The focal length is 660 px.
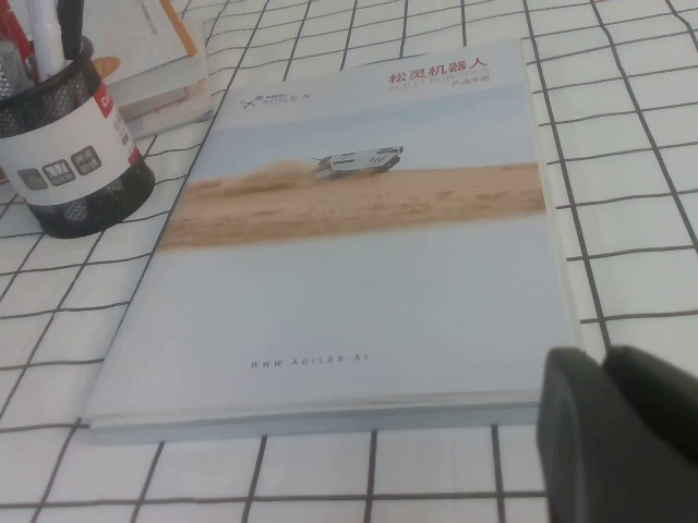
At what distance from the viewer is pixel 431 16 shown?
1.680ft

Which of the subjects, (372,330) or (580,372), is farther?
(372,330)

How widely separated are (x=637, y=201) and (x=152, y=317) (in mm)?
243

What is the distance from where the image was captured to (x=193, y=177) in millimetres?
416

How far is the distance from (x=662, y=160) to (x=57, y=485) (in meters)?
0.318

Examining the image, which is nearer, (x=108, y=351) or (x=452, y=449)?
(x=452, y=449)

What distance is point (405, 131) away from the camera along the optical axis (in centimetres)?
40.1

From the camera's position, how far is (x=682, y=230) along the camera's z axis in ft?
0.963

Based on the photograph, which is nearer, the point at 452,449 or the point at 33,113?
the point at 452,449

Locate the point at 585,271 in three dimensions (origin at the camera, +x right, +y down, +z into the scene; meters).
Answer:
(0.107, 0.001, 0.290)

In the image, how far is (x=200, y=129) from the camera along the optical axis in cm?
47.3

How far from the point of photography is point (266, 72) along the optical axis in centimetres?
51.3

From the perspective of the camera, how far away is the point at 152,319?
0.334m

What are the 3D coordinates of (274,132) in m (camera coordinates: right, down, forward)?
(-0.043, -0.090, 0.435)

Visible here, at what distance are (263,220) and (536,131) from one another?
15.9 cm

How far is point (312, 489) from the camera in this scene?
0.246 m

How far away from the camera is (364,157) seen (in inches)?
15.36

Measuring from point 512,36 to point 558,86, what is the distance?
0.078 metres

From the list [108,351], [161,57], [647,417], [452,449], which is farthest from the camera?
[161,57]

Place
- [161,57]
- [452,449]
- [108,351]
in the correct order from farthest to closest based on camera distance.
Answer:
[161,57] → [108,351] → [452,449]

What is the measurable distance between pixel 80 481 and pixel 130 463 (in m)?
0.022

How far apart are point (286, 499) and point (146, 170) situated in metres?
0.255

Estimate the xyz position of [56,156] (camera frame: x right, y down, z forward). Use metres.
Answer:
(-0.160, -0.064, 0.374)
